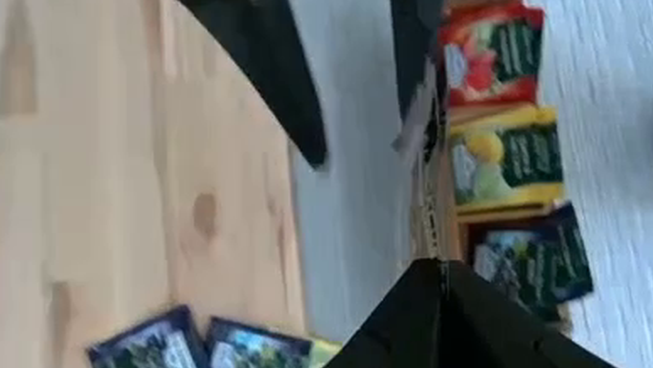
Of the point at (559, 228) and the point at (269, 73), the one sitting further away is the point at (559, 228).
The distance of the point at (527, 73) from the point at (599, 95) is about 0.116 meters.
Relative to the camera, the point at (557, 309) sits at a depth of 0.335 meters.
From the point at (507, 328) to the point at (269, 73) it is 0.097 meters.
Depth comparison of the point at (507, 328) and the point at (166, 178): the farther is the point at (166, 178).
The range from the camera to the point at (527, 73) is 0.352 meters.
By my estimate, the point at (599, 95) is 0.425 meters from the camera.
